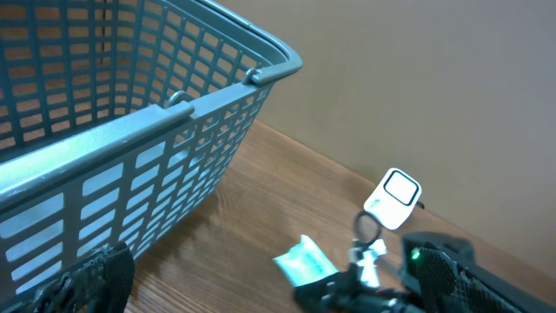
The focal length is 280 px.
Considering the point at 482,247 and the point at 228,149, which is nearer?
the point at 228,149

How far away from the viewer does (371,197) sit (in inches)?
25.23

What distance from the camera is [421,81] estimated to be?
614mm

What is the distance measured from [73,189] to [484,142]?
2.511 feet

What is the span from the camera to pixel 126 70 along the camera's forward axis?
1.548ft

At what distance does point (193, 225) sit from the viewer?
0.44 metres

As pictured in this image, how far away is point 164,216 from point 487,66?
65.6 cm

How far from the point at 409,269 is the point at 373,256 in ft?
0.34

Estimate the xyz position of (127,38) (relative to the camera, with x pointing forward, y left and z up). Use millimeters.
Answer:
(440, 238, 187)

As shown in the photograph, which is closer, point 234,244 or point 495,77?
point 234,244

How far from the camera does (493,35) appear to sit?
538mm

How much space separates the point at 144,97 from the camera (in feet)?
1.65

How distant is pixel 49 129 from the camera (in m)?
0.40

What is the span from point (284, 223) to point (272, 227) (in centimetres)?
2.9

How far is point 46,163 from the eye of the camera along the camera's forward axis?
102 millimetres

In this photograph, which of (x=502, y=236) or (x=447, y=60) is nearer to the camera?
(x=447, y=60)

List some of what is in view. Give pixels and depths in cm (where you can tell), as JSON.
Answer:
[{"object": "pack", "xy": [304, 262]}, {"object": "scanner", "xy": [395, 199], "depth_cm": 61.9}]

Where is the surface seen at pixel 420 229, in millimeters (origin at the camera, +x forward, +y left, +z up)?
(683, -345, -177)
